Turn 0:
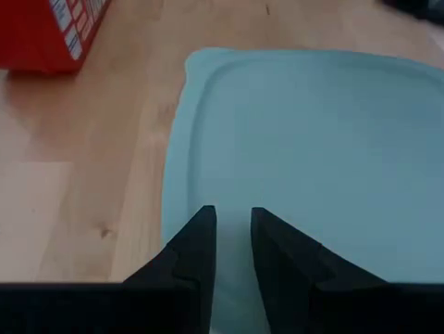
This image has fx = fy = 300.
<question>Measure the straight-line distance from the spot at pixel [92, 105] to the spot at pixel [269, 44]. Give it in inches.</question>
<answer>About 8 inches apart.</answer>
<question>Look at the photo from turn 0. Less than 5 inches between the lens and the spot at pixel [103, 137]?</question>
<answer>No</answer>
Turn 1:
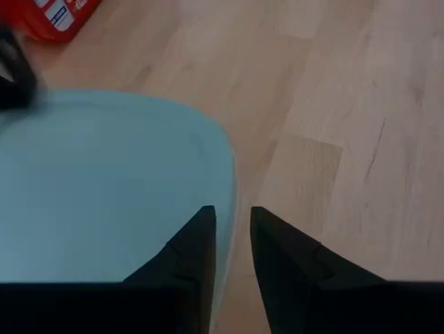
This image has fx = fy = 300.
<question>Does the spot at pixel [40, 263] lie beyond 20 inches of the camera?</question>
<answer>No</answer>
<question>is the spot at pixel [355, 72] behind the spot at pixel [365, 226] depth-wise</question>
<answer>Yes</answer>
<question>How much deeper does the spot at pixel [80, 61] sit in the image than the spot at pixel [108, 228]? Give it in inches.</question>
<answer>I'd say 4 inches.</answer>
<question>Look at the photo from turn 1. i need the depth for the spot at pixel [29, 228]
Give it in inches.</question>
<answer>That's 8 inches.</answer>
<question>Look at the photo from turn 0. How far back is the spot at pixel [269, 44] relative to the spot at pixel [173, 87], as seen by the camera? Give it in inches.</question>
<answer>Roughly 2 inches.</answer>
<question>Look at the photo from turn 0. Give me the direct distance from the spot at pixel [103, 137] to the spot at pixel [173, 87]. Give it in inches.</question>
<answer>The distance is about 3 inches.</answer>
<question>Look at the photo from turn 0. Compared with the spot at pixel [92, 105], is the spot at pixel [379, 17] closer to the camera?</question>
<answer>No</answer>
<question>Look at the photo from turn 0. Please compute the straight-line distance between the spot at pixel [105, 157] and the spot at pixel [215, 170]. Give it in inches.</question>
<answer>It comes to 4 inches.</answer>
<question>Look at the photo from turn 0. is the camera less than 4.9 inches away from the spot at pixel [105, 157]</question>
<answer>No</answer>
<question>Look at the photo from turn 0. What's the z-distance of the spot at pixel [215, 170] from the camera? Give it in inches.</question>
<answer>Roughly 6 inches.</answer>
